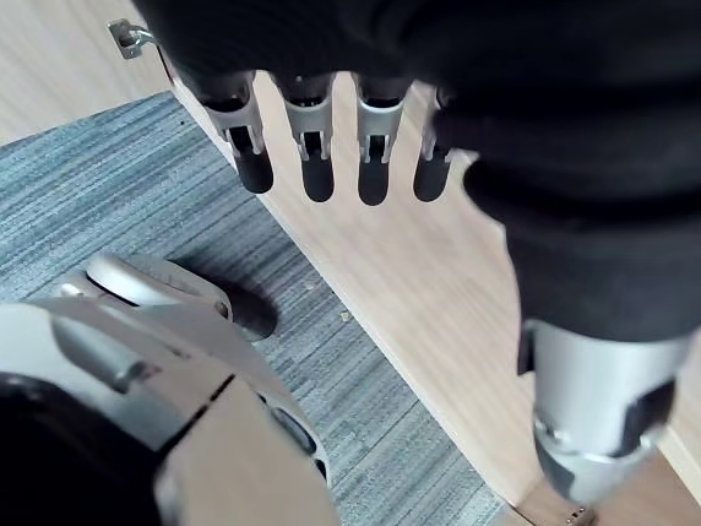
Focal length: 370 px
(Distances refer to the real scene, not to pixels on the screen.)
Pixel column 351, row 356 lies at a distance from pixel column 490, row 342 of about 22.0 centimeters.
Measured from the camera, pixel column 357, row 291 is 54.4 centimeters away.
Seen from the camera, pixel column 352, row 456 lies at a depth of 57.7 centimeters.
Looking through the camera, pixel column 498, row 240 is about 59.0 centimeters away.
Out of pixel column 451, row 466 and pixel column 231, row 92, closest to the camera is pixel column 231, row 92.
